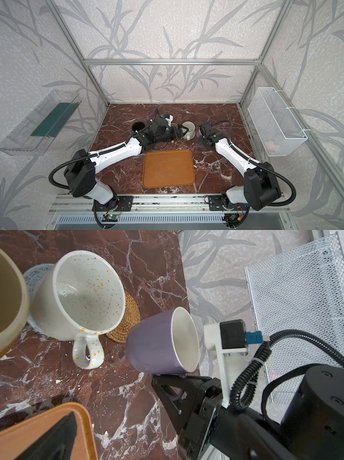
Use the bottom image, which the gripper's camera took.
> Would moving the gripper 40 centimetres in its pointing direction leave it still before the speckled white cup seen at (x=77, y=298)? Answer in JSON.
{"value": false}
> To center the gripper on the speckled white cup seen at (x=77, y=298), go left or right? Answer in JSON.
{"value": "left"}
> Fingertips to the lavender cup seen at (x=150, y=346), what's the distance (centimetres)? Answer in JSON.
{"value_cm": 13.0}
